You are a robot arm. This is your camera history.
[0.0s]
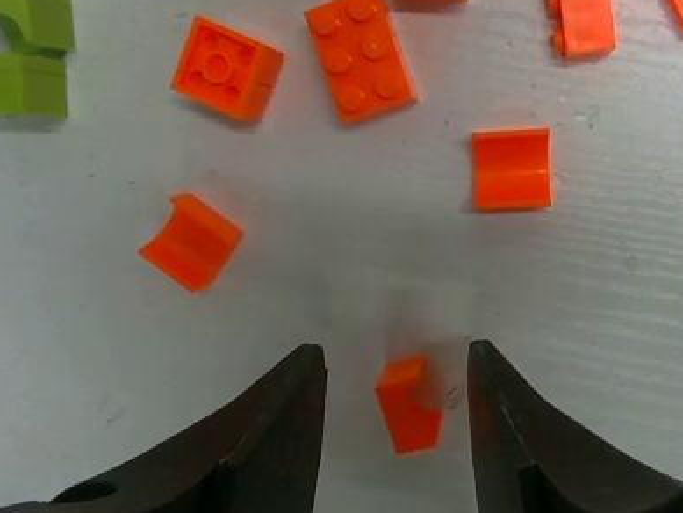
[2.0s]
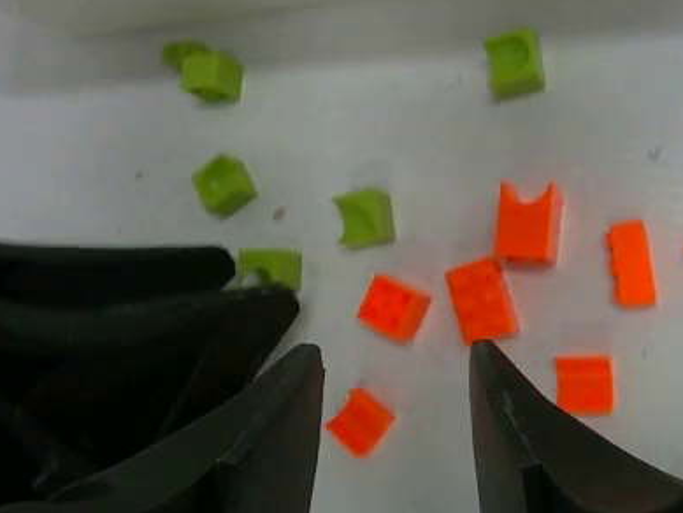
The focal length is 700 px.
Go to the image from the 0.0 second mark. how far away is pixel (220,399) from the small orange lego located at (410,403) around 47 mm
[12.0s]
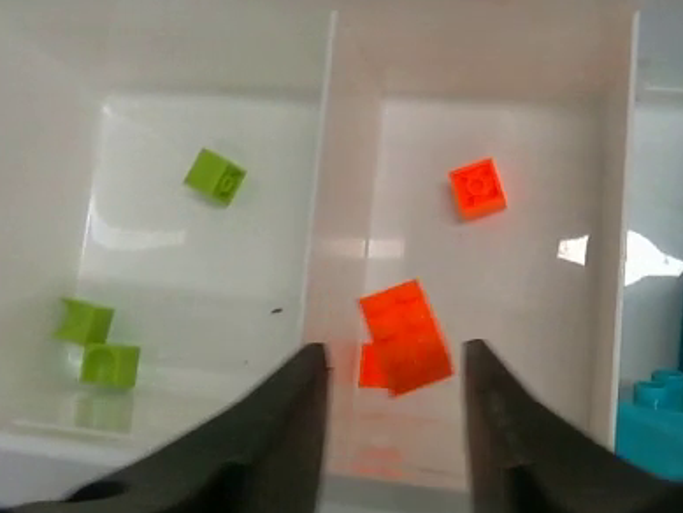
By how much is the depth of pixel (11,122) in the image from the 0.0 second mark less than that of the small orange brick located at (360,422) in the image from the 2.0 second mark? 51 mm
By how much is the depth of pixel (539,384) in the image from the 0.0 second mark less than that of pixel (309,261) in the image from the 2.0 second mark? 94 mm
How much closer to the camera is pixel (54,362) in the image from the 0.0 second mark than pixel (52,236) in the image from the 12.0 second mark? 106 mm
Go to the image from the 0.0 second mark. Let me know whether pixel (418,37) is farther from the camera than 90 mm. yes
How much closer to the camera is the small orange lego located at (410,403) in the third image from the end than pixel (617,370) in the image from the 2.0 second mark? 38 mm
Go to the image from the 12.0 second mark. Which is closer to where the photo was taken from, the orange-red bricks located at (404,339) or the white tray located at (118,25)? the orange-red bricks
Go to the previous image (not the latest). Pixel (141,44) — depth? around 298 mm
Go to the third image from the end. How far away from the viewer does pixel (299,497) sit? around 116 mm
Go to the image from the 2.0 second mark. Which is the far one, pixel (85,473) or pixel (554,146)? pixel (554,146)
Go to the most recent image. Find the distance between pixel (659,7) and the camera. around 179 mm
